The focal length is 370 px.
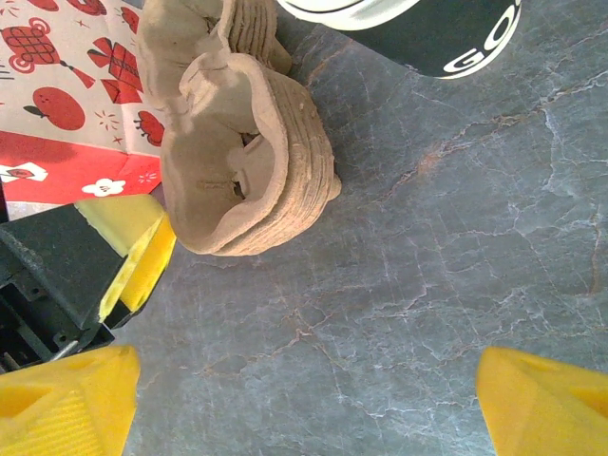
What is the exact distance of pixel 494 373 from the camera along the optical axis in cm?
8.6

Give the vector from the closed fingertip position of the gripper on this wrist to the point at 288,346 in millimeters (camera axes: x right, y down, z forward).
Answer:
(-15, 57, 189)

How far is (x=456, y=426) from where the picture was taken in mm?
202

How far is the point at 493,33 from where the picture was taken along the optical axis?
17.0cm

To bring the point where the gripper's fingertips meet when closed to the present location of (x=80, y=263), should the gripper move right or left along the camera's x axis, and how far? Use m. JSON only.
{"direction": "left", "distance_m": 0.105}

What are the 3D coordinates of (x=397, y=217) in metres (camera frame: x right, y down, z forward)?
(0.055, -0.005, 0.228)

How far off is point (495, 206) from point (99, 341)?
22.9 cm

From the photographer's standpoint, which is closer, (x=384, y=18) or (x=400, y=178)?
(x=384, y=18)

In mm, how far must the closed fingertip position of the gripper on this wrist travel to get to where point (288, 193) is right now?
106

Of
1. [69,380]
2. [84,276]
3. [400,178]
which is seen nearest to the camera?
[69,380]

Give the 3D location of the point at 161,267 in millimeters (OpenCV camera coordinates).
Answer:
(-94, 27, 237)

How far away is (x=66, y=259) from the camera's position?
169 millimetres

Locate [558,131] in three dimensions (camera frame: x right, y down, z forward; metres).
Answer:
(0.119, -0.045, 0.176)

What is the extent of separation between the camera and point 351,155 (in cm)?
24.9

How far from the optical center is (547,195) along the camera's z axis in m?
0.178

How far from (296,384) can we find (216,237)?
0.135m

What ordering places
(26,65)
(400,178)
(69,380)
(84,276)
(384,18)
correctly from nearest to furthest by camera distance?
(69,380), (384,18), (84,276), (400,178), (26,65)

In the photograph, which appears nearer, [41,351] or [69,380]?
[69,380]

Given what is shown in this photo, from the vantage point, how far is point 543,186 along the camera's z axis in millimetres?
179

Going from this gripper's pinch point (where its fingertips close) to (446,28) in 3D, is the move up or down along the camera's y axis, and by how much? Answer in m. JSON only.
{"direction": "up", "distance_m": 0.114}

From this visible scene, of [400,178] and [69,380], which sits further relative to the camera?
[400,178]

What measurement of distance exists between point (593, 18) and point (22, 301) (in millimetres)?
292

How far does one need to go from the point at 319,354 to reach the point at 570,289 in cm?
15.9

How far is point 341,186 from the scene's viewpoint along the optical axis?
25.3cm

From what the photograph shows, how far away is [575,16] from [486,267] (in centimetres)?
12.6

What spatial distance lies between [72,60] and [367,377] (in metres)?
0.359

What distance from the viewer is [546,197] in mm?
178
